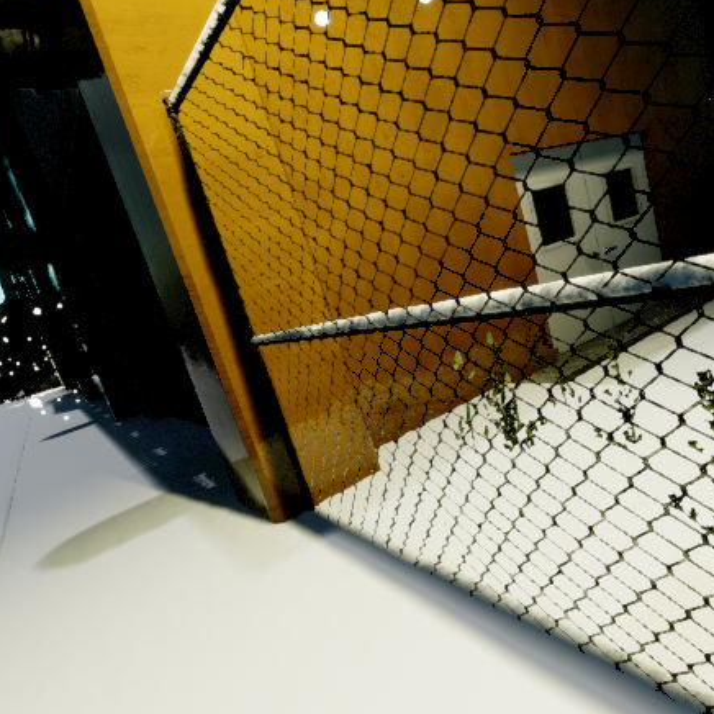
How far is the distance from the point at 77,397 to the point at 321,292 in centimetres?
2519

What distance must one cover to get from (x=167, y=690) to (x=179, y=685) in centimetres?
6

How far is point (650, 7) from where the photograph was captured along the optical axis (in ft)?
24.3

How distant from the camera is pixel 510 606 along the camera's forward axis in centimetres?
225

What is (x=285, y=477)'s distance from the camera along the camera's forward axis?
398 centimetres

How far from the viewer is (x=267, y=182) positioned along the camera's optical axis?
398 centimetres

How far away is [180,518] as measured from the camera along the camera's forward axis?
479 centimetres

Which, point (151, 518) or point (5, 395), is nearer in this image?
point (151, 518)

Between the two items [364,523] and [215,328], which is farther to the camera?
[215,328]

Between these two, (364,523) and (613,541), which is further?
(364,523)

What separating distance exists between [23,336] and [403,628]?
81.2m

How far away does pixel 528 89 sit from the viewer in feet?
20.0

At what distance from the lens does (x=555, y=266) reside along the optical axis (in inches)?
256

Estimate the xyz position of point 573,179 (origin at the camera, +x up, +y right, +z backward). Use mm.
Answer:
(2308, 2850, -6698)

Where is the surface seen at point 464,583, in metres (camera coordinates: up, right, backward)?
(-1.13, 0.54, -2.52)

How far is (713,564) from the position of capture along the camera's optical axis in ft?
6.83

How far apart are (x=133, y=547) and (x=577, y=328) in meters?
5.59

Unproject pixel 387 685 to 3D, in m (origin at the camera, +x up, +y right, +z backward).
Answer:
(-1.33, 0.13, -2.07)

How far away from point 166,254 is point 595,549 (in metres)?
3.32

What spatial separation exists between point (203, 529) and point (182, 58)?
3464 millimetres

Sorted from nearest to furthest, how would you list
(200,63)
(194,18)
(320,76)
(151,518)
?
(200,63)
(194,18)
(320,76)
(151,518)

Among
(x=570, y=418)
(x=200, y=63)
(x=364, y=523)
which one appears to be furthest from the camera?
(x=570, y=418)

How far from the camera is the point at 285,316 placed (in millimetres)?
4017
